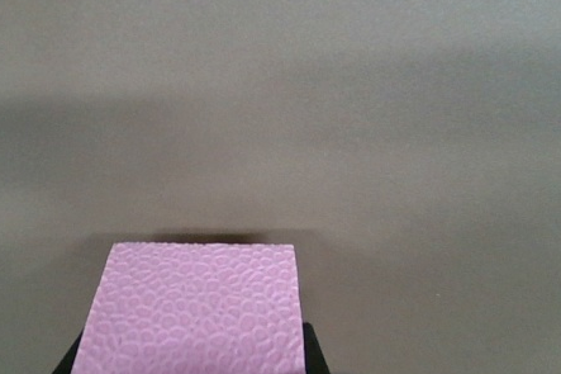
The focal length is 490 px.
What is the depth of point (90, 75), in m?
0.165
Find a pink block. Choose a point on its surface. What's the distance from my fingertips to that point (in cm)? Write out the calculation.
Where the fingertips would meet: pixel (198, 342), depth ≈ 16.4 cm
Pink block: pixel (193, 330), depth ≈ 12.8 cm
Forward = object depth - fingertip depth = 12.8 - 16.4 = -3.6 cm
Right of the fingertips ≈ 0.1 cm
Down from the fingertips ≈ -1.6 cm
Distance = sqrt(forward^2 + right^2 + down^2) = sqrt((-3.6)^2 + 0.1^2 + (-1.6)^2) = 3.9 cm
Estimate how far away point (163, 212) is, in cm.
17.9
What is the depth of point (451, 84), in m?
0.164
